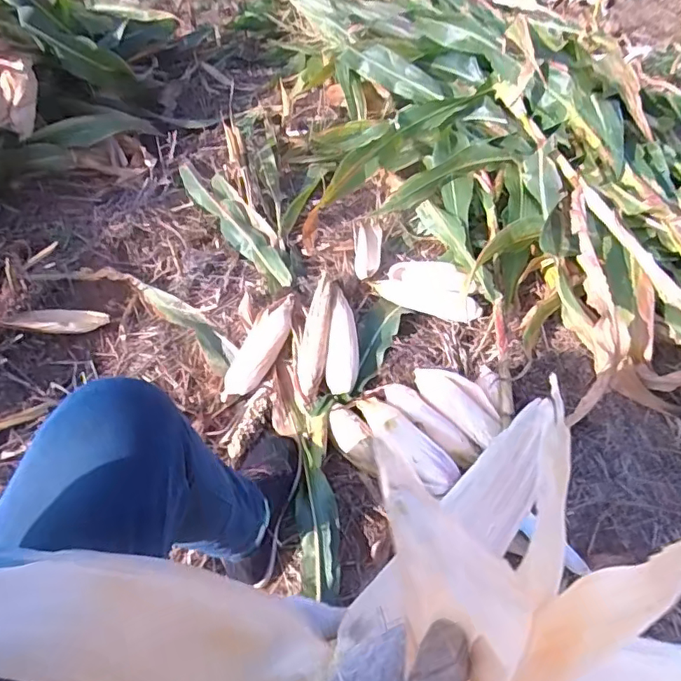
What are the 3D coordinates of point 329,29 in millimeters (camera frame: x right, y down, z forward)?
(-41, -1168, 2051)

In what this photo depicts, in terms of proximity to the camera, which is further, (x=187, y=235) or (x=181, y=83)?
(x=181, y=83)

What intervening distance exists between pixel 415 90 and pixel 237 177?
2.265 feet

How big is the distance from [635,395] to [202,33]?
238.7 centimetres

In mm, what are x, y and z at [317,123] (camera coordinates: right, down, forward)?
(-74, -688, 1730)

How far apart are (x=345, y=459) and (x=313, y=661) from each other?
646mm

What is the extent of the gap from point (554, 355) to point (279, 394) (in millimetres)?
563

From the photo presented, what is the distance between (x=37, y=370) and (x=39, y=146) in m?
0.84

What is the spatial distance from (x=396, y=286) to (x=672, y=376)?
0.57 metres

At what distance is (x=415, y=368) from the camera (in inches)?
42.74

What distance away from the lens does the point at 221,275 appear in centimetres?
129.3

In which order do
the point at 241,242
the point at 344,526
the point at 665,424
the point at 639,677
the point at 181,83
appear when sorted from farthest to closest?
the point at 181,83 → the point at 241,242 → the point at 665,424 → the point at 344,526 → the point at 639,677

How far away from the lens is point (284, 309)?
1.14 meters

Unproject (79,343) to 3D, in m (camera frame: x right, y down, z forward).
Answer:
(-0.568, 0.007, 1.187)

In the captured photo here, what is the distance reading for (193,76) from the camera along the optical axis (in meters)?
2.20

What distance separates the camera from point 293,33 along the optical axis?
2.50 m

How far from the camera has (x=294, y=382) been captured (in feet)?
3.46

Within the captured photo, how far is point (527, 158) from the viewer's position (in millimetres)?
1400

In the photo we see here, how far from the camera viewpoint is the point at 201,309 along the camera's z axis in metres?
1.25

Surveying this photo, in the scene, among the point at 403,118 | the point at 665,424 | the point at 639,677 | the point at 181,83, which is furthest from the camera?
the point at 181,83

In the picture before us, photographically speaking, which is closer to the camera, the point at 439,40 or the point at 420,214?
the point at 420,214

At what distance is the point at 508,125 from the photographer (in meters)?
1.56

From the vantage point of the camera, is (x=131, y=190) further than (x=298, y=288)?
Yes
